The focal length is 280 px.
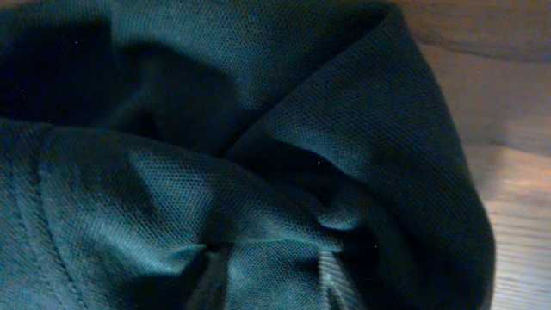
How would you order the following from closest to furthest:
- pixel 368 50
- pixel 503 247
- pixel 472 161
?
pixel 368 50 → pixel 472 161 → pixel 503 247

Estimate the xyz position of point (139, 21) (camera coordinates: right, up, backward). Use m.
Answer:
(-0.035, 0.035, -0.073)

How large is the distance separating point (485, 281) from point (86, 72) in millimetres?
134

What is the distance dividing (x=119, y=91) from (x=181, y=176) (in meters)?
0.042

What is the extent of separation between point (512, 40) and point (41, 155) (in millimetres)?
120

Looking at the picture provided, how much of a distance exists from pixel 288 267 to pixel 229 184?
0.121ft

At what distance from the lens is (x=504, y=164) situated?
8.8 cm

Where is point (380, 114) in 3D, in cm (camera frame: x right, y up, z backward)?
(2.6, 0.9, -6.7)

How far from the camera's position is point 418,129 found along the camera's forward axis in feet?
0.222

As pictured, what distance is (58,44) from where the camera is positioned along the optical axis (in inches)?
3.44

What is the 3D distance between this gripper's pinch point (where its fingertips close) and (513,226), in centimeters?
9.0

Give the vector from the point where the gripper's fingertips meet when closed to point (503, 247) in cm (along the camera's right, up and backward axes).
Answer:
(9.2, -0.2, -1.5)

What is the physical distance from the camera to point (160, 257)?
76 millimetres

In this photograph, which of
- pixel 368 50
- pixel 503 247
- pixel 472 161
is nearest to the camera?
pixel 368 50

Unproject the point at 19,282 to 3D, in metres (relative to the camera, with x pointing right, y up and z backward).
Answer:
(-0.068, -0.034, -0.074)

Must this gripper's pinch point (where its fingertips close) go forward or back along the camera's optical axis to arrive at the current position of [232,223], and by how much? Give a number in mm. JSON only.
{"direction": "back", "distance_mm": 19}

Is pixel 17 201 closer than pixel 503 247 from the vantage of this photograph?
Yes

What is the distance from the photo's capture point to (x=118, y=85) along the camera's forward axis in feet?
0.294

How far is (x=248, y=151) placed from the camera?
0.261 ft

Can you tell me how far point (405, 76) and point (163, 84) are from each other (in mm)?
66

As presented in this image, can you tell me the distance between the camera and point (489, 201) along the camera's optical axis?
0.098 metres

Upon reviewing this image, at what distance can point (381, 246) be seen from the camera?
0.075m

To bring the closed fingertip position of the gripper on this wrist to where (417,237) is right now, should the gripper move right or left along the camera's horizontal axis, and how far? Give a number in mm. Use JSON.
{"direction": "right", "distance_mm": 39}

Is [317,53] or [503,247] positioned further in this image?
[503,247]

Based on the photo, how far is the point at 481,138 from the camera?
84mm

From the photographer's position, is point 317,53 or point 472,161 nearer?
point 317,53

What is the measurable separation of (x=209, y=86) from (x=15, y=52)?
0.213ft
